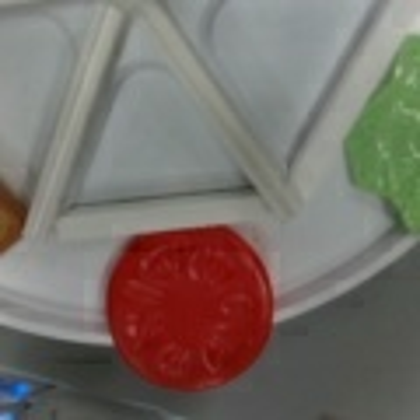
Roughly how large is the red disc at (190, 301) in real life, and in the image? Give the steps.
True size ≈ 6.5 cm
Edges: (190, 229), (190, 390)
Size in pixels = 390 − 229 = 161 px
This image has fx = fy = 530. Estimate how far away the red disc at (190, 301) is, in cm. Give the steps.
Depth = focal length × true size ÷ size in pixels = 530 × 6.5 ÷ 161 = 21.4 cm
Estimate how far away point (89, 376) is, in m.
0.333
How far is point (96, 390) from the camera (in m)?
0.338
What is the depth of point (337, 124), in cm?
17.8
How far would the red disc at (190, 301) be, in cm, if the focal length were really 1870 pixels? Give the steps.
Depth = focal length × true size ÷ size in pixels = 1870 × 6.5 ÷ 161 = 75.5 cm
